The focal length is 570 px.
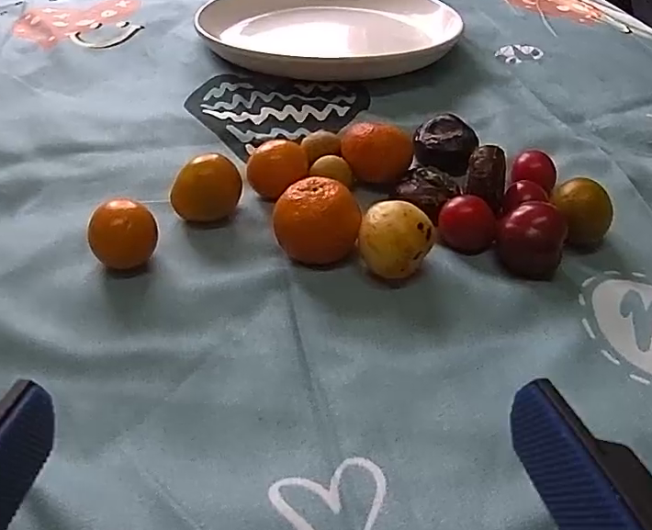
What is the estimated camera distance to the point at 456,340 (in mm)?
261

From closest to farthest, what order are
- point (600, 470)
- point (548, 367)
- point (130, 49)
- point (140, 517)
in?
point (600, 470) → point (140, 517) → point (548, 367) → point (130, 49)

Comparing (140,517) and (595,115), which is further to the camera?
(595,115)

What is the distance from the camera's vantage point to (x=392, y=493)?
19.3 centimetres

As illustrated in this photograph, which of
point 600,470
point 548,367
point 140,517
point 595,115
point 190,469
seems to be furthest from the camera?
point 595,115

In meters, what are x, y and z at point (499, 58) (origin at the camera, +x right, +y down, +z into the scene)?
(0.167, -0.191, 0.491)

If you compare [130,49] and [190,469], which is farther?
[130,49]

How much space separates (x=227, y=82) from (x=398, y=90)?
142mm

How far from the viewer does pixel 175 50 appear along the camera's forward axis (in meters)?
0.494

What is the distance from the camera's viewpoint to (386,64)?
16.62 inches

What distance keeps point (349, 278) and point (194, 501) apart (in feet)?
0.468

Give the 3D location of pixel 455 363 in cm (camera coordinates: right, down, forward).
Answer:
(5.9, 4.5, 24.9)

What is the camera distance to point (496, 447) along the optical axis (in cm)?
21.0

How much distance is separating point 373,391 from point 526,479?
0.076 metres

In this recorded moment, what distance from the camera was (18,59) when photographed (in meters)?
0.470

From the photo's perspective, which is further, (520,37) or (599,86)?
(520,37)

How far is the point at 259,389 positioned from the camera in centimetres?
23.8

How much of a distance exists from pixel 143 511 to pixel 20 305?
139mm

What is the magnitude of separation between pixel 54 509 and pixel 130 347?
0.091 m

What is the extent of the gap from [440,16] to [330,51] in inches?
5.30

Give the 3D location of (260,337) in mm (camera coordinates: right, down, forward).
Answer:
(-30, 34, 261)

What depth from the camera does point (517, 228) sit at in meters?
0.281

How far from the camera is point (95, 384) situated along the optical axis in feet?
0.769
